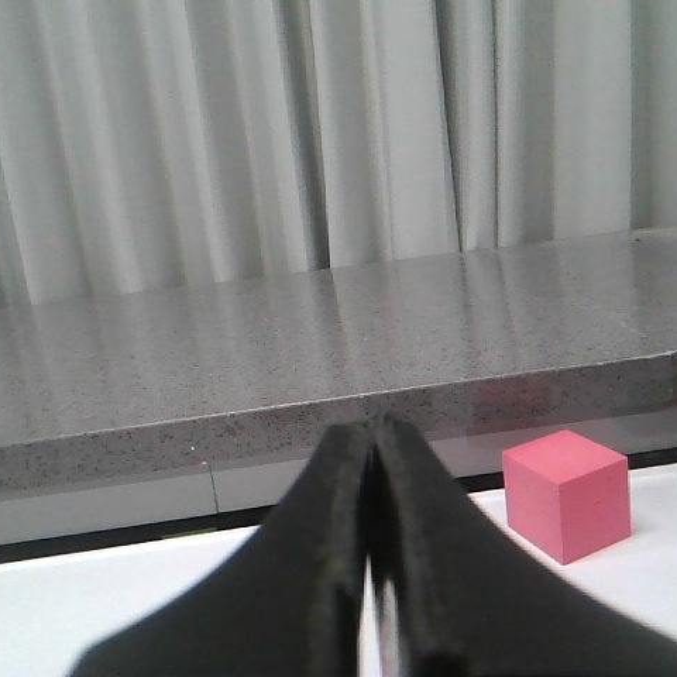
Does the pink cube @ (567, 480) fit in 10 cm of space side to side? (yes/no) yes
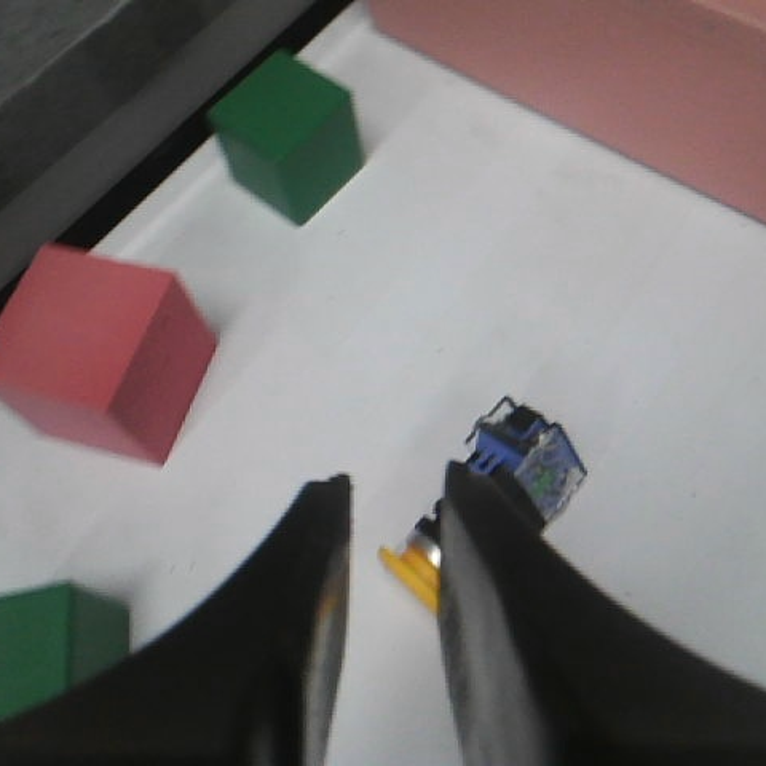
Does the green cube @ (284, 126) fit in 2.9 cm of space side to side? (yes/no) no
